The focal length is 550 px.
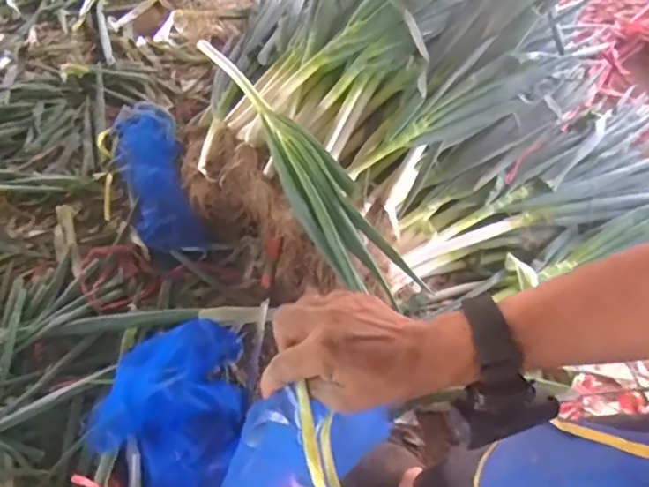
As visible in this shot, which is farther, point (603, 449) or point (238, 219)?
point (238, 219)

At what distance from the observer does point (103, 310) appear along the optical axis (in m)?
1.260

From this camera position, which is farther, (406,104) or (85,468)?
(406,104)

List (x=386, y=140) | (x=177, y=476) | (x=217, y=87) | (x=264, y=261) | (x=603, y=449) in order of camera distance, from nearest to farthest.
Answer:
1. (x=603, y=449)
2. (x=177, y=476)
3. (x=386, y=140)
4. (x=264, y=261)
5. (x=217, y=87)

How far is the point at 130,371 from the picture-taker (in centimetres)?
111.6

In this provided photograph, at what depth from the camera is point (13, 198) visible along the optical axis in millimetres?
1421

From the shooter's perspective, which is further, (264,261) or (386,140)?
(264,261)

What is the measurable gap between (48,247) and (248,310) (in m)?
0.545

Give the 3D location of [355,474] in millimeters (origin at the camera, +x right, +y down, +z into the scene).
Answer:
(61, 450, 1065)

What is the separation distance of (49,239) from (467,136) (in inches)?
41.15

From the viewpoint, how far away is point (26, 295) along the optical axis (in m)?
1.263

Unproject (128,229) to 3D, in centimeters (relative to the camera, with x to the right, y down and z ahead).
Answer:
(-49.3, -3.4, 137.1)

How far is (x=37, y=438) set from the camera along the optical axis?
1.192 metres

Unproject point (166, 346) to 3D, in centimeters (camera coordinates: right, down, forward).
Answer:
(-33.7, 21.9, 116.1)

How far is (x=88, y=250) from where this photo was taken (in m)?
1.310

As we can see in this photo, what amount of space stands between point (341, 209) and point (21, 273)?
788 millimetres

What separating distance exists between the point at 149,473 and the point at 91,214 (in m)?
0.655

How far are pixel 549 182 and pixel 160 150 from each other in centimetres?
94.9

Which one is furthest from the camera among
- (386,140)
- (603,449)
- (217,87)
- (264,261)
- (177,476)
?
(217,87)

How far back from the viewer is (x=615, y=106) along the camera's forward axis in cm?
140.8

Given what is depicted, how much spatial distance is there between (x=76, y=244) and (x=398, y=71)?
87.1cm

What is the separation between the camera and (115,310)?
4.130 feet

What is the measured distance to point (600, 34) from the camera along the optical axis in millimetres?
1508
